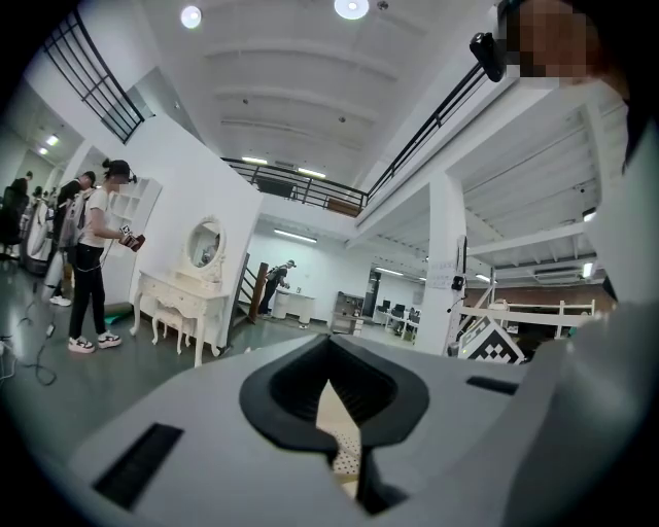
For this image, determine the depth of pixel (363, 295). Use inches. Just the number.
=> 187
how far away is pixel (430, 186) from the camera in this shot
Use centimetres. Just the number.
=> 132
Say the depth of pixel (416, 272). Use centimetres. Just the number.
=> 442
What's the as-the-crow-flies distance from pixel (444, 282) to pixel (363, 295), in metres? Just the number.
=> 3.86
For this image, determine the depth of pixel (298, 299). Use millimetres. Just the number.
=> 4289
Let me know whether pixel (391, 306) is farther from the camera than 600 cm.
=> nope
